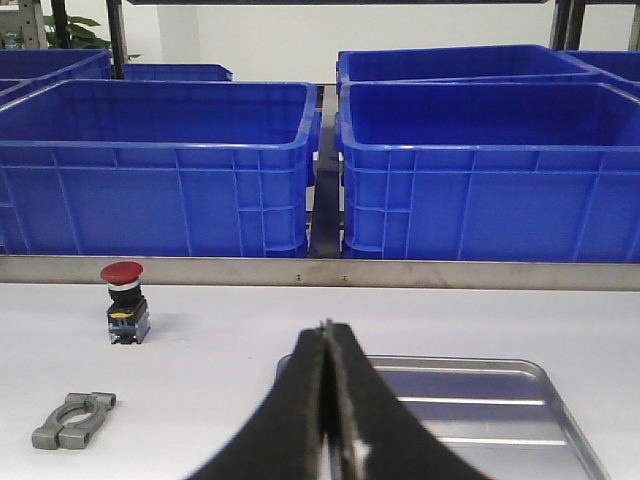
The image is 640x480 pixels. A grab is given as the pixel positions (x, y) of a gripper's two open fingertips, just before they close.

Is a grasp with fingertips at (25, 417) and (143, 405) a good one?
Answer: Yes

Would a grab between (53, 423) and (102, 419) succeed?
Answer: No

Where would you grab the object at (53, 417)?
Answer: [[39, 420], [115, 425]]

